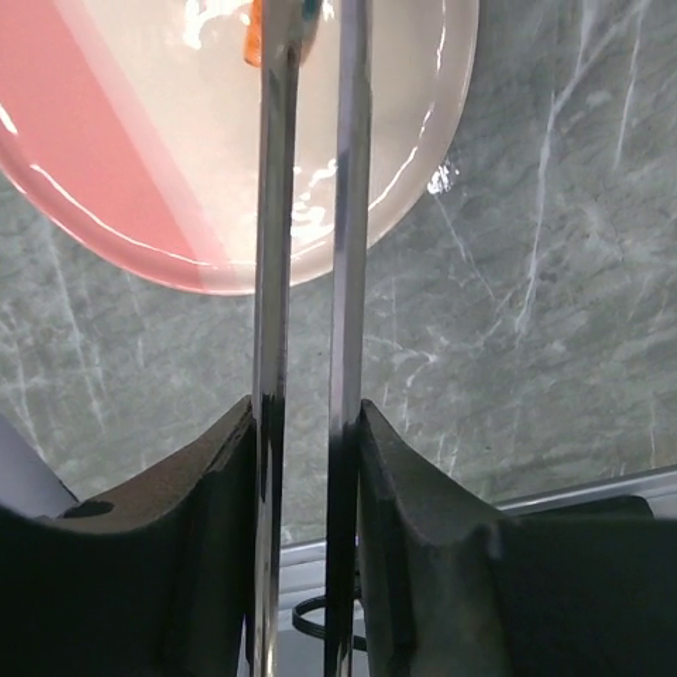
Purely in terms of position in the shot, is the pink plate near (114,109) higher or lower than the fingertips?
higher
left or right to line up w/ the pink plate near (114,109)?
left
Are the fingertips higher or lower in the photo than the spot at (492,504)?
higher
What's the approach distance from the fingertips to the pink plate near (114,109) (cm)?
13.8
